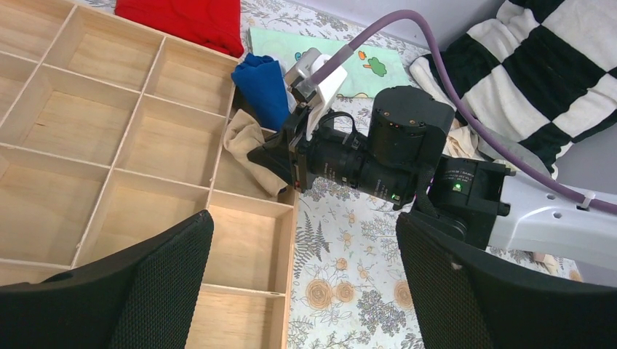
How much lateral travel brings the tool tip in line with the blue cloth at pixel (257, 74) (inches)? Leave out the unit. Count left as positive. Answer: 2.8
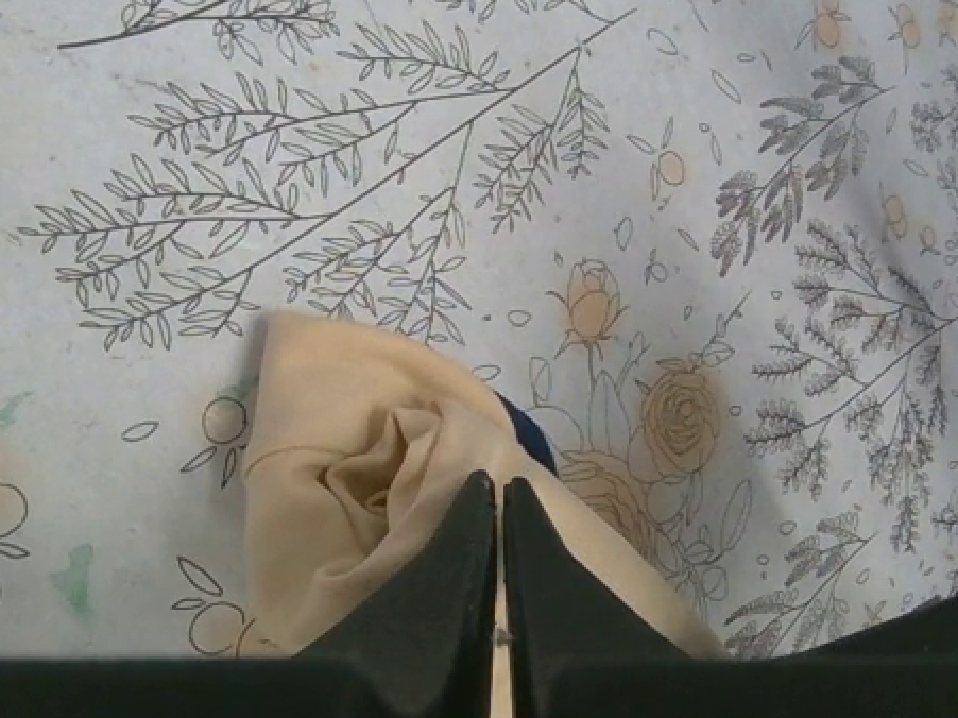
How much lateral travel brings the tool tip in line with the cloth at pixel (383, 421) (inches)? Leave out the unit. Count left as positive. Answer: 0.8
